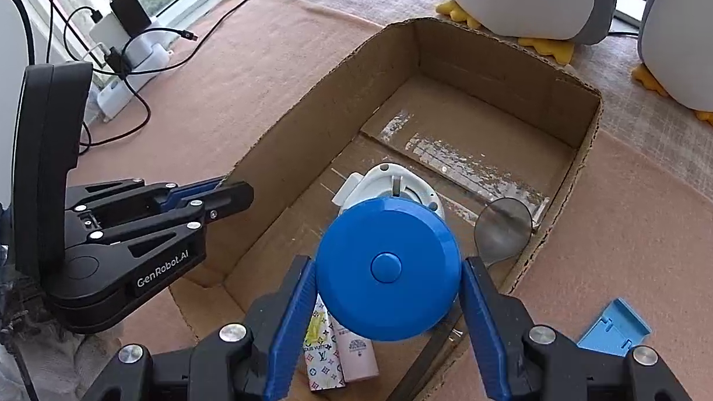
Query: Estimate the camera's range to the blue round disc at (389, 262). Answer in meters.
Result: The distance from the camera to the blue round disc at (389, 262) is 0.113 meters.
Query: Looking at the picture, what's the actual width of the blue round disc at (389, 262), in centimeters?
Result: The width of the blue round disc at (389, 262) is 4.7 centimeters.
